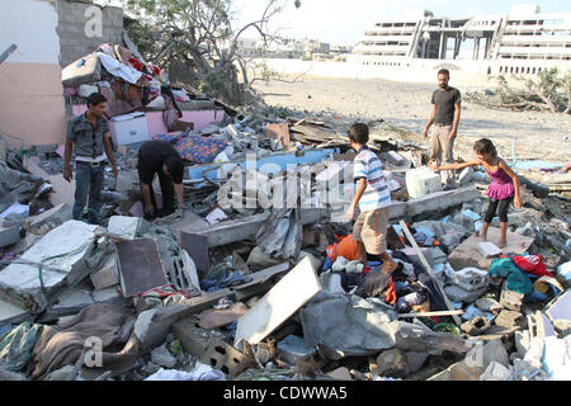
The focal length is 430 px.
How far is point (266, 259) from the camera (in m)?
4.50
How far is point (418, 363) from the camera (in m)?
3.13
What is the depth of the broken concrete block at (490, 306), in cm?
400.6
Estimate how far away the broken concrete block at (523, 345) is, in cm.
343.5
